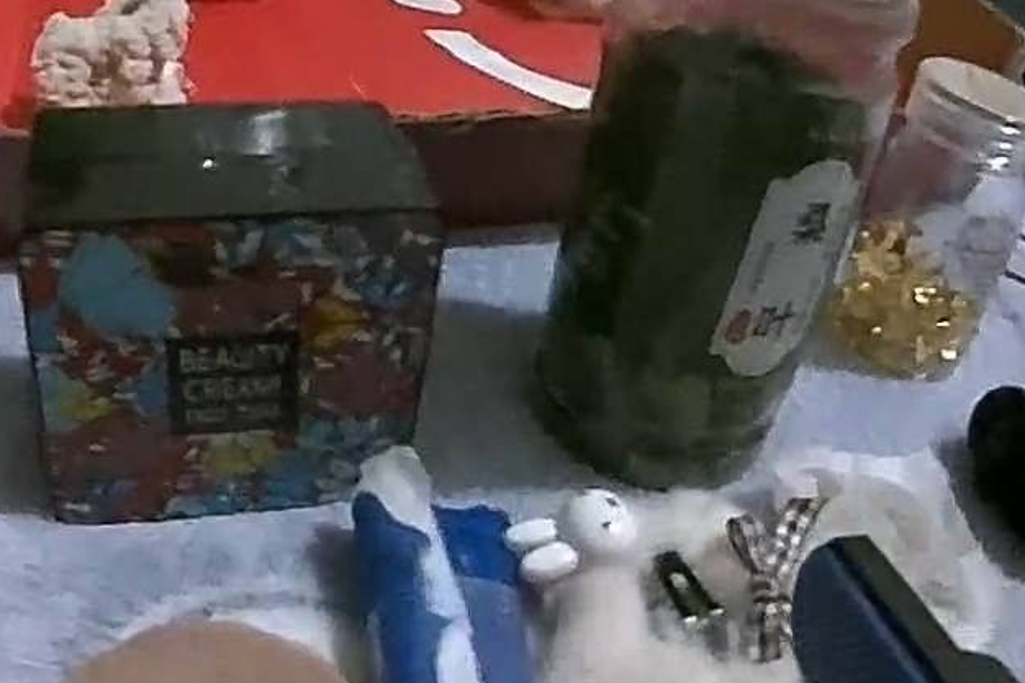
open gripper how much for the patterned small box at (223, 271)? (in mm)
about 63 millimeters
